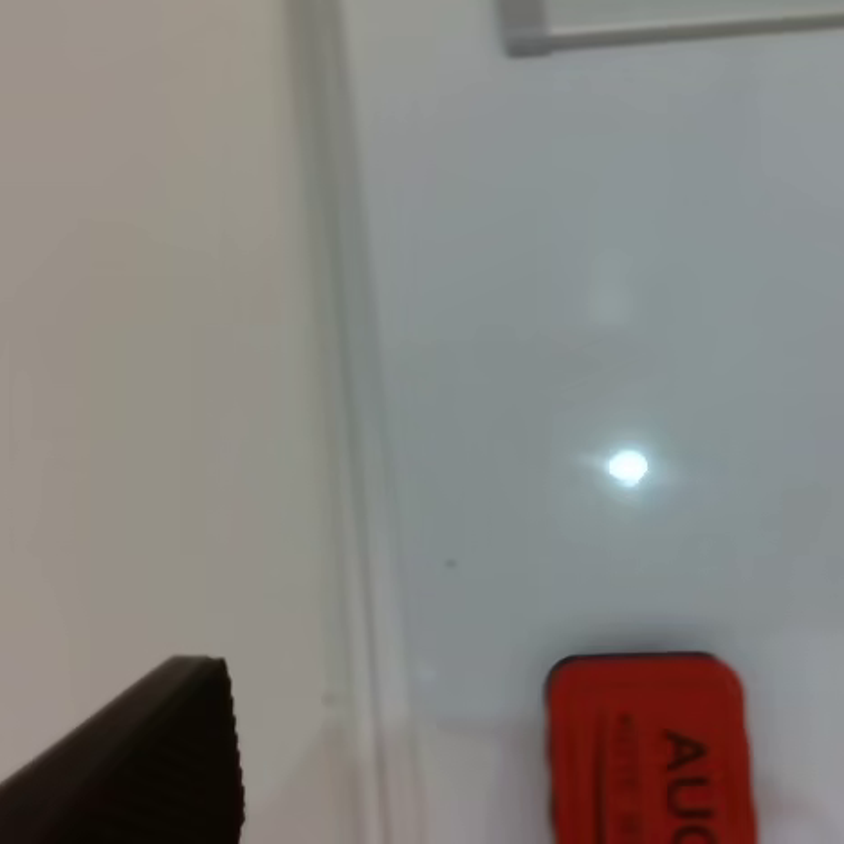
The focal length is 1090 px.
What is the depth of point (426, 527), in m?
0.30
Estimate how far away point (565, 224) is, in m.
0.32
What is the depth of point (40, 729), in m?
0.29
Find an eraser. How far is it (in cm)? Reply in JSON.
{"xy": [657, 751], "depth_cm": 29.2}
